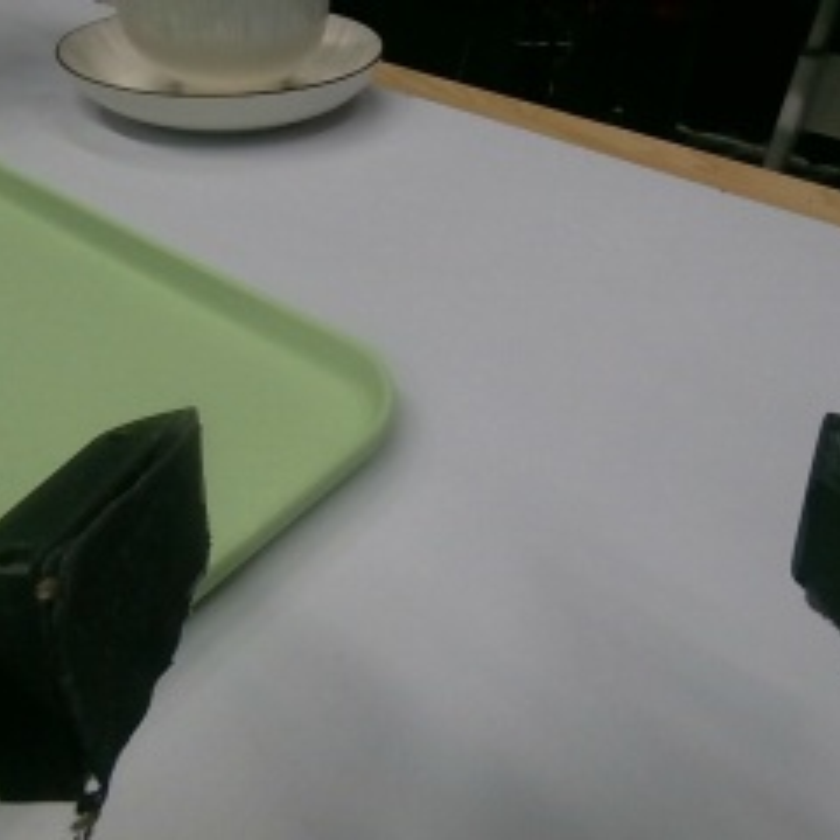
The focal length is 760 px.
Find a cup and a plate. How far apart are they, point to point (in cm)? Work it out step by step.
Cup: pixel (229, 43), depth ≈ 37.7 cm
Plate: pixel (176, 113), depth ≈ 37.4 cm
Gap in the image plane ≈ 4.4 cm
Depth gap = 37.7 - 37.4 = 0.3 cm
Distance = √(gap in the image plane² + depth gap²) = √(4.4² + 0.3²) = 4.4 cm
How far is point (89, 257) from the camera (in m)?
0.302
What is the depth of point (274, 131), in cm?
41.4
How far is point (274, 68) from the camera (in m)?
0.395
